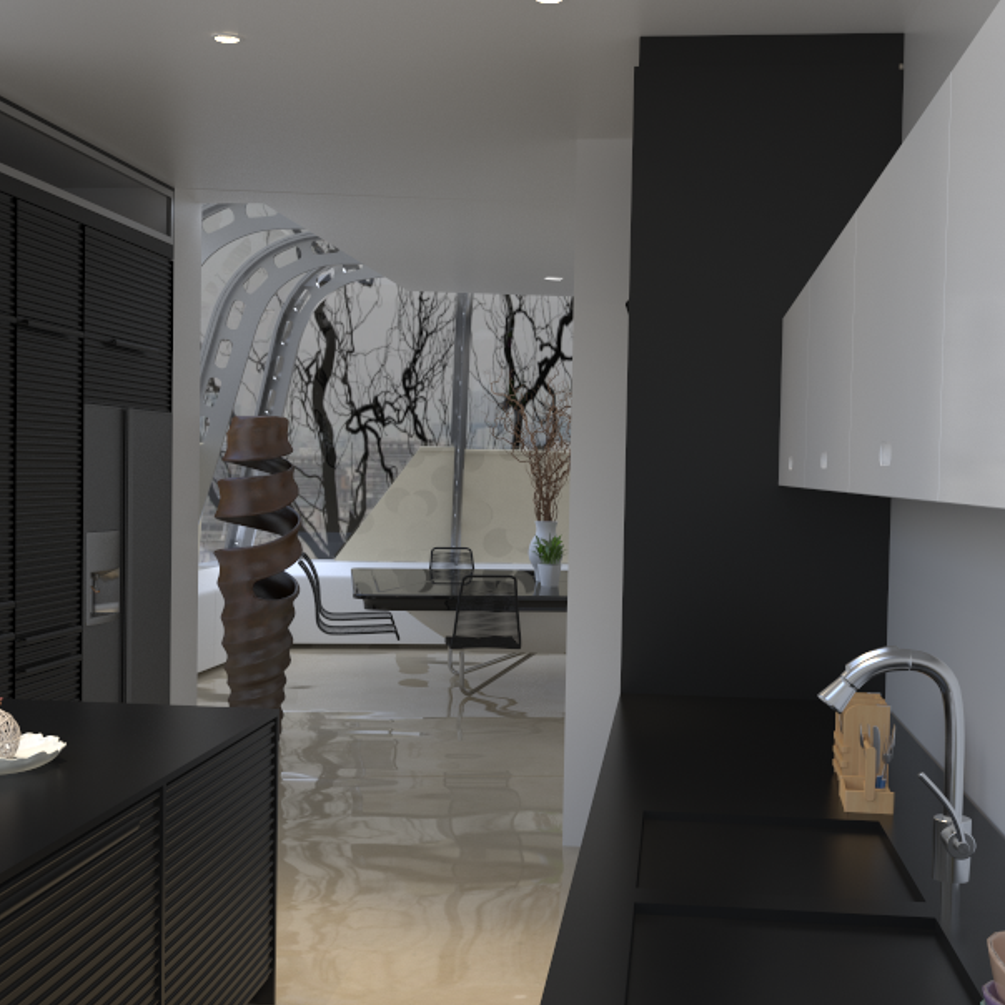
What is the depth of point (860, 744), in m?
3.32
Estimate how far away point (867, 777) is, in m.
3.08
